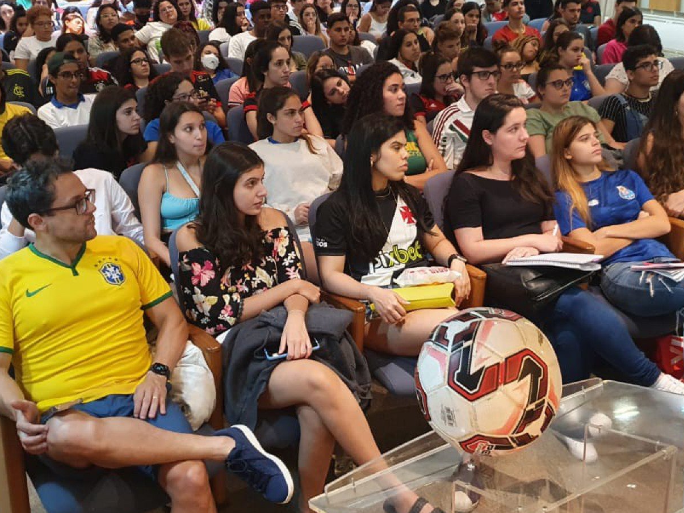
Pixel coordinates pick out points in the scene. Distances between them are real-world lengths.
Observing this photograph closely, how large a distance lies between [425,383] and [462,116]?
2.92 m

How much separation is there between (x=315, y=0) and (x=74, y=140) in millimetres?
6226

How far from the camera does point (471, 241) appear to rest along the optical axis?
10.3 ft

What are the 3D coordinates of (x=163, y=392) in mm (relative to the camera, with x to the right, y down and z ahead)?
(-501, 385, 2393)

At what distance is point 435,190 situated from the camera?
11.1 feet

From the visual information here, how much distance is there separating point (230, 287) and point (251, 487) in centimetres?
63

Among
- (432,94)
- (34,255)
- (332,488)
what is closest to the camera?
(332,488)

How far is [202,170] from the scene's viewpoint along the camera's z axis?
9.90 ft

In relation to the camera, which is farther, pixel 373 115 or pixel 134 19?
pixel 134 19

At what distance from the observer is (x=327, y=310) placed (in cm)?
268

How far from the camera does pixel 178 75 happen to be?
14.2 feet

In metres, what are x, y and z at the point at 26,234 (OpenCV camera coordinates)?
(-1.12, -0.08, 3.07)

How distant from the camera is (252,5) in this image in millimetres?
8281

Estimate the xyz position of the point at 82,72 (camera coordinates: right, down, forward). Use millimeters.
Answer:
(-1587, -1128, 5246)

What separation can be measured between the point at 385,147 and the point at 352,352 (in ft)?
2.43

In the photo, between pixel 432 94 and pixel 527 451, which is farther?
pixel 432 94

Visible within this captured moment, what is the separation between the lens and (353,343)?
8.84 feet

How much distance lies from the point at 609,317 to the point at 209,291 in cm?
141

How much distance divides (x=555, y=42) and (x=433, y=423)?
4657mm

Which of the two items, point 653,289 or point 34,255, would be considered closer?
point 34,255

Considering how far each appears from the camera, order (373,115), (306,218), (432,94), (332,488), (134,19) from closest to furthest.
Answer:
(332,488), (373,115), (306,218), (432,94), (134,19)

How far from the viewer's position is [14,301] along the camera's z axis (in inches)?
90.5

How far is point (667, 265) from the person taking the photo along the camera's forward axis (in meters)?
3.04
